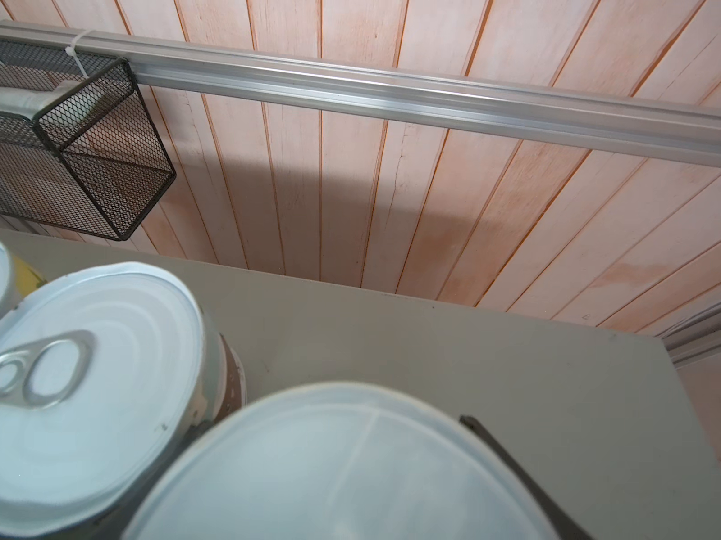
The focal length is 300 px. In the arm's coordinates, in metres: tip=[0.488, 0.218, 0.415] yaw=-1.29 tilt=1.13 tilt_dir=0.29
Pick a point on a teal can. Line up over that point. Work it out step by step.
Teal can: pixel (67, 397)
Going straight down, the gripper lands at: (325, 436)
Error right in the picture ≈ -0.078 m
Error up in the picture ≈ 0.008 m
Picture right, in the arm's axes = (cos(yaw), sin(yaw)) = (cos(-1.29), sin(-1.29)) = (0.277, -0.961)
Picture up, in the arm's axes = (-sin(yaw), cos(yaw)) = (0.961, 0.277)
Move = error right × picture right + error up × picture up = -0.078 × (0.277, -0.961) + 0.008 × (0.961, 0.277) = (-0.014, 0.077) m
Target = tip + move = (0.488, 0.218) + (-0.014, 0.077) = (0.474, 0.295) m
Distance to move = √((-0.014)² + 0.077²) = 0.078 m
Lined up already (within 0.02 m)? 0.078 ≥ 0.02, so no
